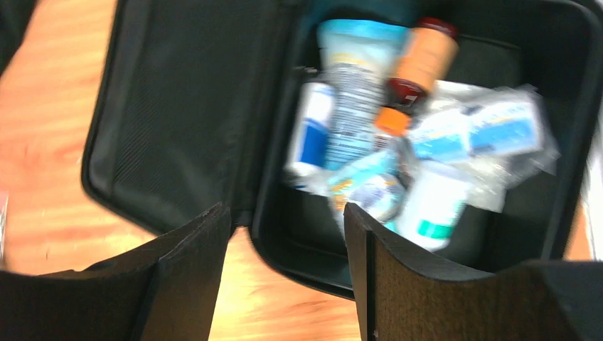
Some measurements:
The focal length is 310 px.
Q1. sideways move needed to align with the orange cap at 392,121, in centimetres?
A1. Approximately 8.7 cm right.

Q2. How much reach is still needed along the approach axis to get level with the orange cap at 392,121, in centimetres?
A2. 12.2 cm in the pointing direction.

